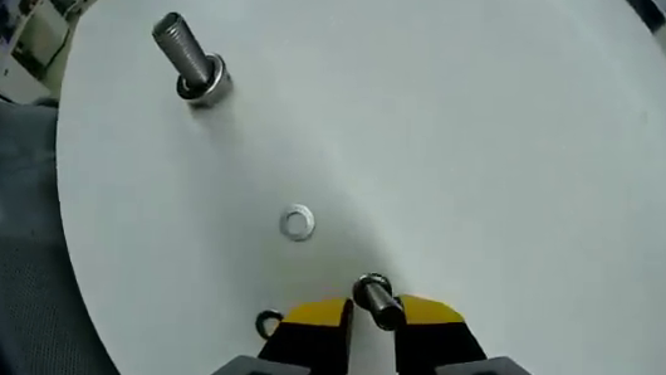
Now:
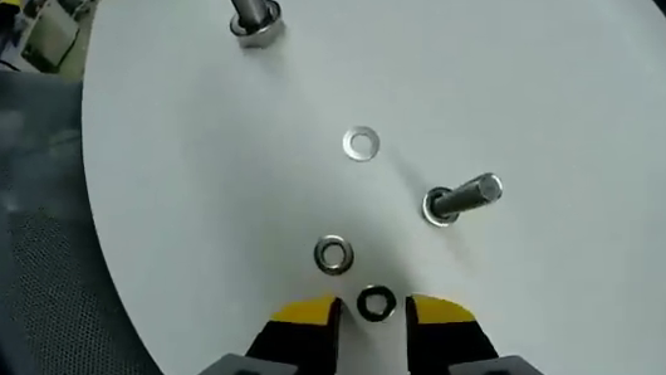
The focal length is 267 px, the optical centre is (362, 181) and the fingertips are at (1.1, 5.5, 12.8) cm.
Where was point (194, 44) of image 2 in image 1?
[145, 94]
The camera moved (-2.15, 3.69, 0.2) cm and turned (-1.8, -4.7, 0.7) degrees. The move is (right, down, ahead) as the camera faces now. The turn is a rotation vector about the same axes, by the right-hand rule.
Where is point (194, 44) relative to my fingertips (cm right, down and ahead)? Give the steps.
Same point in image 1: (145, 94)
Lens distortion: too large to triangulate
Depth ≈ 15.8 cm
Right of the camera ≈ -13.2 cm
Down from the camera ≈ -10.7 cm
From the fingertips = (right, down, depth) − fingertips = (-13.2, -10.7, 15.8) − (1.1, 5.5, 12.8) = (-14.3, -16.2, 3.0) cm
Between the fingers? no
